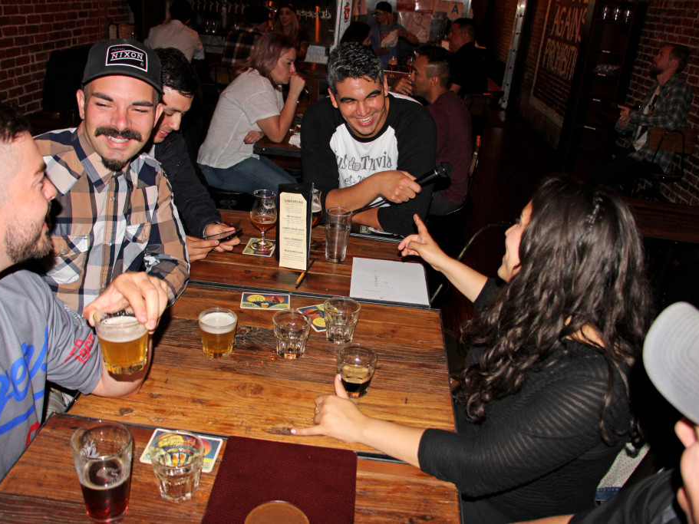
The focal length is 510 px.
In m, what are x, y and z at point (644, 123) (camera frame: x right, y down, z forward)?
(2.99, -1.41, 5.14)

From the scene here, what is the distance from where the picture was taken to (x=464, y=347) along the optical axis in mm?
2318

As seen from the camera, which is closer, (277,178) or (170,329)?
(170,329)

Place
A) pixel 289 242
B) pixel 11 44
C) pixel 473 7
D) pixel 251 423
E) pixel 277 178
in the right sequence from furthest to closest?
pixel 473 7 > pixel 11 44 > pixel 277 178 > pixel 289 242 > pixel 251 423

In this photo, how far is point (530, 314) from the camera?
4.17 ft

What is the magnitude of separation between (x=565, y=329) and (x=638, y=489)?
37cm

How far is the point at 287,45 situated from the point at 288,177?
1.00 m

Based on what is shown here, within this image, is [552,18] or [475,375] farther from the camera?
[552,18]

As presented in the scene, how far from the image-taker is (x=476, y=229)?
5.00m

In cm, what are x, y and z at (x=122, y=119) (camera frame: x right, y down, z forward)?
(-78, -49, 174)

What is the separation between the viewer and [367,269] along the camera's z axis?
78.8 inches

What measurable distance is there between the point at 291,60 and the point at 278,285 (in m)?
2.71

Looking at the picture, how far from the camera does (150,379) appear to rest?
1.35 m

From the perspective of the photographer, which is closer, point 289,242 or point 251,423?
point 251,423

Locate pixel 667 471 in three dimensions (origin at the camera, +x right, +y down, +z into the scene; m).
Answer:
(0.68, 0.45, 1.09)

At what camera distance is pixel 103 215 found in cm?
181

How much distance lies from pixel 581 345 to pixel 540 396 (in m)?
0.17

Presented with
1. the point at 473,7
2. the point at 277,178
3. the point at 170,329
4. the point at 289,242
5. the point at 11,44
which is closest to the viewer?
the point at 170,329

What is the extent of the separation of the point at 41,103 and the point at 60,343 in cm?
561

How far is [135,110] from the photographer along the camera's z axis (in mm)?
1775

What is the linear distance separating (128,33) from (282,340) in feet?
22.4

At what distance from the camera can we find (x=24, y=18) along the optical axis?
5390mm

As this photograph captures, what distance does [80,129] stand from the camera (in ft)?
5.89
